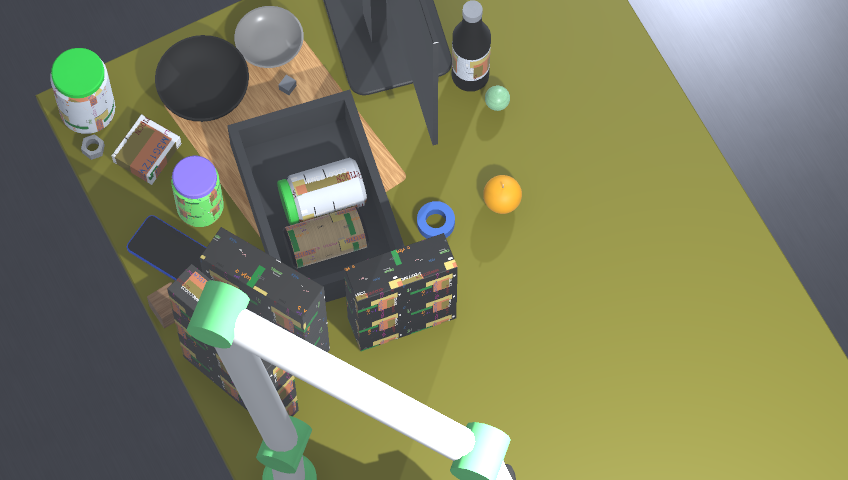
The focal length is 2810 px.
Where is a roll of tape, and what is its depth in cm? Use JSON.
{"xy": [439, 210], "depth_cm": 436.6}
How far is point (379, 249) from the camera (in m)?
4.356
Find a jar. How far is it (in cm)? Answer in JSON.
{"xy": [322, 191], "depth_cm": 431.1}
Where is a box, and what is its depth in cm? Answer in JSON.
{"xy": [401, 292], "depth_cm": 412.7}
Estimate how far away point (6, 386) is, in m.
5.040
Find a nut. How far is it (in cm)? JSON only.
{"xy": [90, 141], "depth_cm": 441.9}
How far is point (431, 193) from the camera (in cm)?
439.5
